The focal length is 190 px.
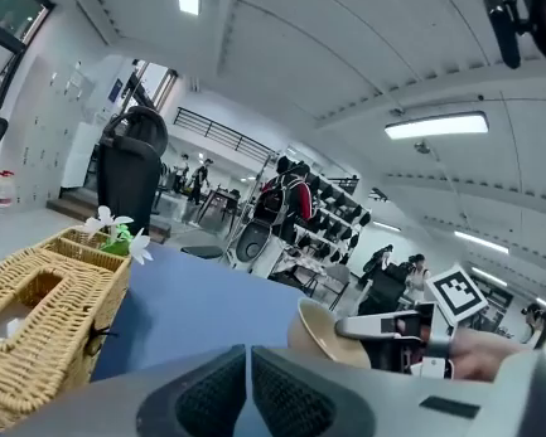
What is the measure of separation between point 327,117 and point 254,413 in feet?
12.06

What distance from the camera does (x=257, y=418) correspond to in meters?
0.17

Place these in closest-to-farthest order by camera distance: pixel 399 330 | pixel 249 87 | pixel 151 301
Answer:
pixel 399 330
pixel 151 301
pixel 249 87

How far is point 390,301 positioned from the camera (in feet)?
7.05

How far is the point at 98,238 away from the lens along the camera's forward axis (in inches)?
9.33

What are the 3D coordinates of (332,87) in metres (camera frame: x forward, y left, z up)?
(2.403, -0.838, 1.802)

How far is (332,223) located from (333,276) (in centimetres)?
87.6

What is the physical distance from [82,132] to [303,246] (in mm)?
3953

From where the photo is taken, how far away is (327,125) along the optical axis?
309.1 cm

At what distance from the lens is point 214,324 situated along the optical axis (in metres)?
0.33

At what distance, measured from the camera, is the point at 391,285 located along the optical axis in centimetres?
225.1

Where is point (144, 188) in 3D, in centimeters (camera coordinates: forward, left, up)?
(50.6, 38.8, 10.6)

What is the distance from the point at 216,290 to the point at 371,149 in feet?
12.56

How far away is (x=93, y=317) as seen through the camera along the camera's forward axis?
106 mm

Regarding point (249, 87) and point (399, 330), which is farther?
point (249, 87)

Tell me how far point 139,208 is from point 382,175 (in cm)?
453.1

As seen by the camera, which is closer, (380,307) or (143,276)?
(143,276)

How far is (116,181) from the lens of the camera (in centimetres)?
62.3

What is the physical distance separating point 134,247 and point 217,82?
3668 millimetres

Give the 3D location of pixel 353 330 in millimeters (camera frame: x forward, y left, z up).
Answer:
(212, -108, -139)

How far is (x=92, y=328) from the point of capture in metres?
0.11

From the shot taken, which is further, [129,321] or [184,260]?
[184,260]

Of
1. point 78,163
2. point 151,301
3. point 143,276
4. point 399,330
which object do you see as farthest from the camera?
point 78,163
